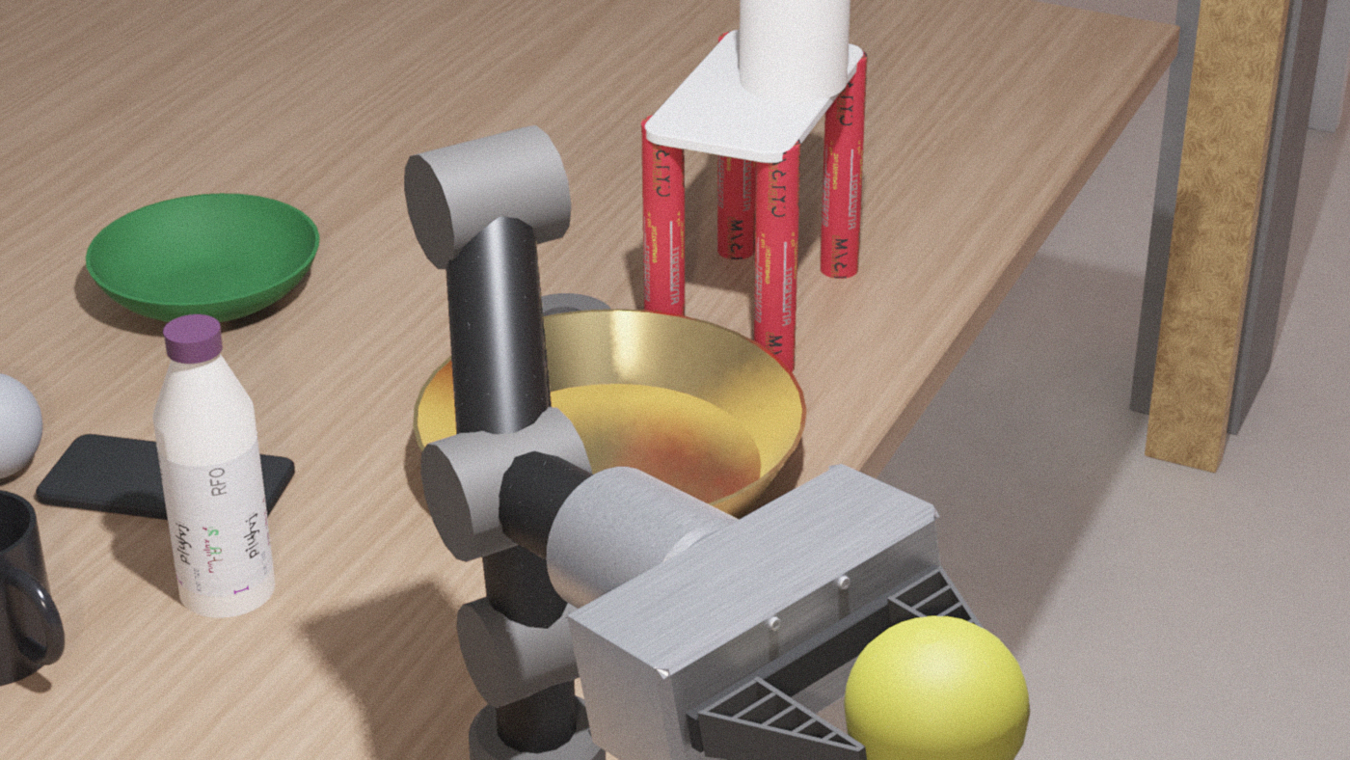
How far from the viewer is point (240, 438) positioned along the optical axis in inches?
49.15

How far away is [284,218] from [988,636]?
959mm

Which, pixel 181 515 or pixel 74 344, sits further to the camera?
pixel 74 344

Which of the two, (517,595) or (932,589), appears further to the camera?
(517,595)

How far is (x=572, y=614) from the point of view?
2.742 ft

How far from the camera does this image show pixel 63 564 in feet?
4.405

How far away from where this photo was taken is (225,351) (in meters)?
1.544

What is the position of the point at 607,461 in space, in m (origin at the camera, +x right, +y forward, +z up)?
(-0.042, 1.423, -0.051)

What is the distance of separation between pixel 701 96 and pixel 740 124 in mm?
48

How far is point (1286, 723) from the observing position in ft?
7.976

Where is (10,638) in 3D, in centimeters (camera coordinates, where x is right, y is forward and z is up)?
(-35.9, 123.8, -14.0)

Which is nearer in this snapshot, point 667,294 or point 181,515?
point 181,515

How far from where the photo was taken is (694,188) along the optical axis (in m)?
1.741

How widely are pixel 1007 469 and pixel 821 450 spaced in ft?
4.710

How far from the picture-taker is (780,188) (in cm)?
143.8

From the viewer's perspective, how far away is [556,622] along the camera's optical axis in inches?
43.85

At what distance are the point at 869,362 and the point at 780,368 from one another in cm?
10.9
